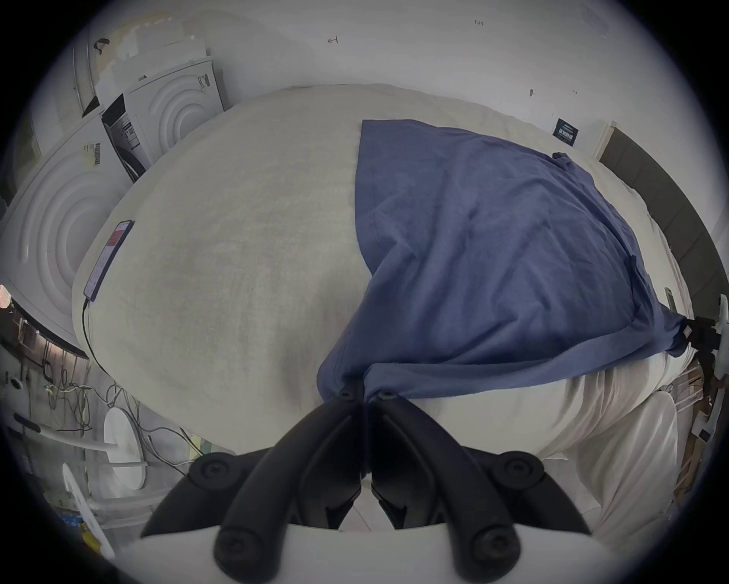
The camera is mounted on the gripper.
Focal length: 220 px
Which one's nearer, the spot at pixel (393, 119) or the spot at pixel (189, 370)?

Should be the spot at pixel (189, 370).

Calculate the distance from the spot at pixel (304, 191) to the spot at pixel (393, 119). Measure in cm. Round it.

I'd say 30 cm.

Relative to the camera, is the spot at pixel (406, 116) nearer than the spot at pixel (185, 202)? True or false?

false

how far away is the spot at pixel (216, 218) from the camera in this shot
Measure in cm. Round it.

I'd say 20 cm.

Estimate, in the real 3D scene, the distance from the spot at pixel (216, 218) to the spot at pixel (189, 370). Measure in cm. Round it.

It comes to 17 cm.

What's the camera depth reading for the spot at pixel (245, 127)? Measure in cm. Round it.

Depth: 37 cm.

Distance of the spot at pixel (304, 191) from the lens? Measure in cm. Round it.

I'd say 22 cm.

